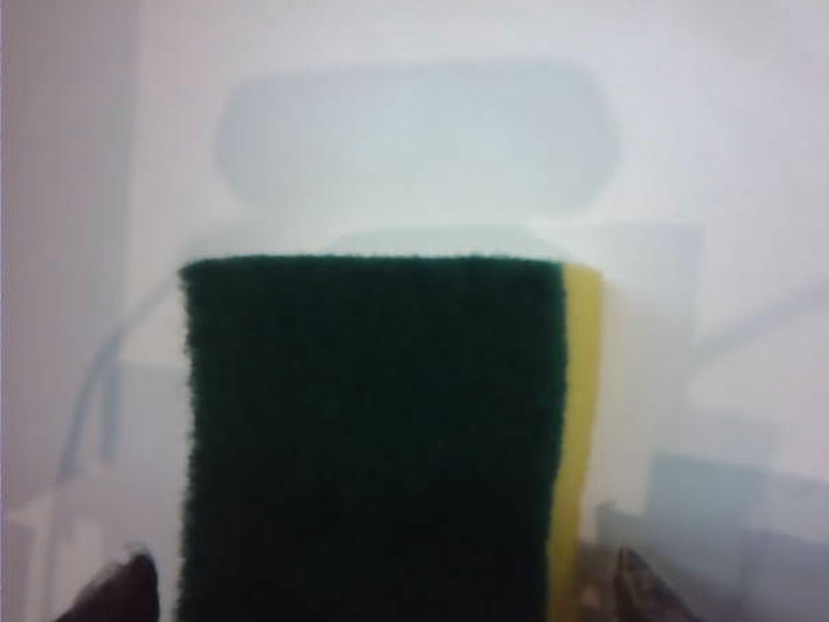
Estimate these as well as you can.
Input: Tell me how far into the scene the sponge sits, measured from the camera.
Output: 4.0 in
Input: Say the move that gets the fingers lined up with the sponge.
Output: Right 0.0 in; up 0.6 in
